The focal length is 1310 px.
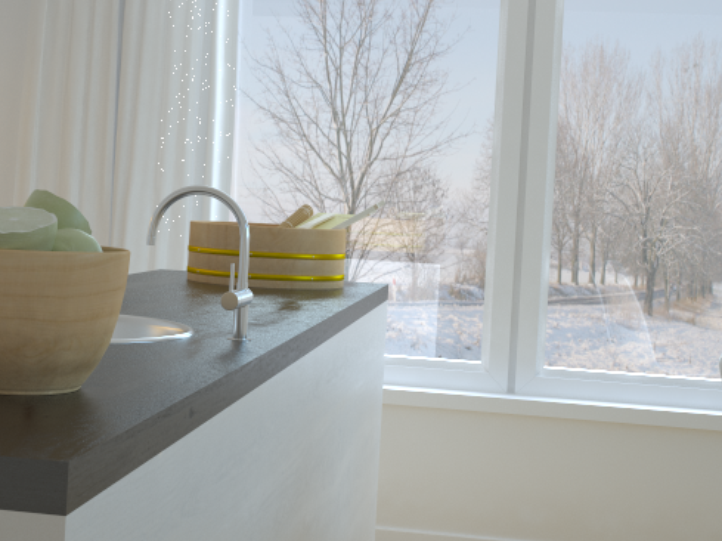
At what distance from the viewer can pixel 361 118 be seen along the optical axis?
14.6 ft

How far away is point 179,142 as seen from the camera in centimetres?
434

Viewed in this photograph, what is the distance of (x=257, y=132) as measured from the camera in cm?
450

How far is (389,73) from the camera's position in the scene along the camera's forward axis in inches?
175

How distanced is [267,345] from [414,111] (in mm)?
2723

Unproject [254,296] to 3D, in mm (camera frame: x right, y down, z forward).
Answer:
(-218, 52, 2669)

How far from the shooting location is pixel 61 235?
1274 mm

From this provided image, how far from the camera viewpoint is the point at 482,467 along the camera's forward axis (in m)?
4.37

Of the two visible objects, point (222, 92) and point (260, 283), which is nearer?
point (260, 283)

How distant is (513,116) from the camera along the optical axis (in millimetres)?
4363

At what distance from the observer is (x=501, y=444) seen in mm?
4357

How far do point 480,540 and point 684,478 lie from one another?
69 centimetres

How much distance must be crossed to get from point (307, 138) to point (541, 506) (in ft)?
4.76

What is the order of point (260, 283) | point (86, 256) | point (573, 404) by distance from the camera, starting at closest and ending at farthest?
point (86, 256) < point (260, 283) < point (573, 404)

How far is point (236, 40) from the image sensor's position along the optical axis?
14.4ft

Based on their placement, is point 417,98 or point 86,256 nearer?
point 86,256

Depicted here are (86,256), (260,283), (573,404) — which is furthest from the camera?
(573,404)

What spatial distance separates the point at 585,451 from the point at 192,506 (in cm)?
312

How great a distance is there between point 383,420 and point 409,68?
1188 mm

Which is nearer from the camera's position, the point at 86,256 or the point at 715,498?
the point at 86,256

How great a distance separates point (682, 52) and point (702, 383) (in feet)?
3.56

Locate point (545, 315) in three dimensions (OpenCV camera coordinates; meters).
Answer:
(0.61, 0.15, 4.40)

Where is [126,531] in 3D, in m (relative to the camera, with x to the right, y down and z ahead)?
(-0.20, 0.22, 1.13)
